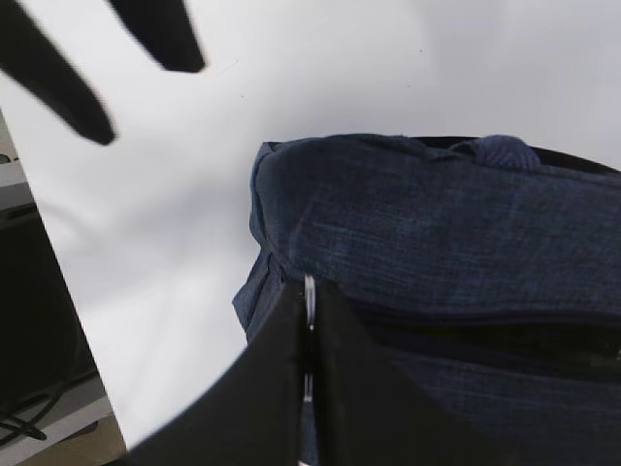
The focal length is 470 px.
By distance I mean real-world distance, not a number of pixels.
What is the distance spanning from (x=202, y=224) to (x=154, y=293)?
62 millimetres

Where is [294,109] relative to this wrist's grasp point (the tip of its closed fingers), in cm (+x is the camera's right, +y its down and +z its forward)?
(-1.2, -10.4, 23.3)

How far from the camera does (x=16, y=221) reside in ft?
2.217

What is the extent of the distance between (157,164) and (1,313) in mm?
427

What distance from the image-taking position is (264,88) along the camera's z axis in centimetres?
35.3

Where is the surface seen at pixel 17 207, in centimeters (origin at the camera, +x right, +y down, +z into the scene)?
(-46.3, -1.3, 75.4)

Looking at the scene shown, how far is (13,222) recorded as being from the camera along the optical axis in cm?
67.0

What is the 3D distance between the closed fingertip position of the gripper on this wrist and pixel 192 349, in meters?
0.259

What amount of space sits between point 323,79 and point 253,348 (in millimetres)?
294

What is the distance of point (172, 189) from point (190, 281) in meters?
0.069

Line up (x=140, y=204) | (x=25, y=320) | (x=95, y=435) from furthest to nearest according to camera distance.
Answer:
(x=95, y=435)
(x=25, y=320)
(x=140, y=204)

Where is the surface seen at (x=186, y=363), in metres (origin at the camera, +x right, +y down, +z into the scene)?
(-0.093, 0.109, 0.354)

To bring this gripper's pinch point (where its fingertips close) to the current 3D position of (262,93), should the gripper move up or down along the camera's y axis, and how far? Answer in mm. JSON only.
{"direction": "up", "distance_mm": 116}

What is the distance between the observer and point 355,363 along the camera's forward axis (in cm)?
8.2

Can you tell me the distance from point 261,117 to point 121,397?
230 mm

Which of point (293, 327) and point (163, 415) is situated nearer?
point (293, 327)

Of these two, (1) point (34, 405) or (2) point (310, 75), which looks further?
(1) point (34, 405)

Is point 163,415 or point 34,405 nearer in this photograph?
point 163,415

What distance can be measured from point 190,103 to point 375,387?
31.5 centimetres

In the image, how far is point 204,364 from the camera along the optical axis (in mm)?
354

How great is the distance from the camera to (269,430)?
0.063 metres

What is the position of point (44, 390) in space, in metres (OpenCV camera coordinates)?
(-0.364, 0.238, 0.651)

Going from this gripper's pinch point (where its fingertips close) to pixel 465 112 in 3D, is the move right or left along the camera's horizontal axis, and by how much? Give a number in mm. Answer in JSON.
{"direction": "right", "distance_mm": 115}

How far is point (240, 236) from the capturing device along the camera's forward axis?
35.3 centimetres

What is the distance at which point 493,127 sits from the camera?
357 millimetres

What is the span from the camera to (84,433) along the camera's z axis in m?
0.967

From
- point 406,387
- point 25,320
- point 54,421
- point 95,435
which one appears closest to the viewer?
point 406,387
